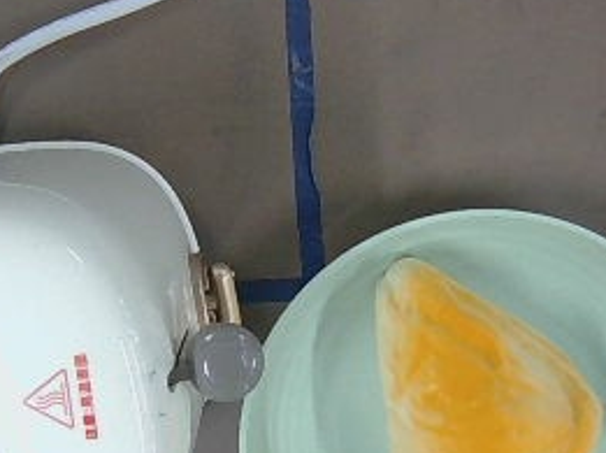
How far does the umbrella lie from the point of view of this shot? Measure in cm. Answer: Not in the image
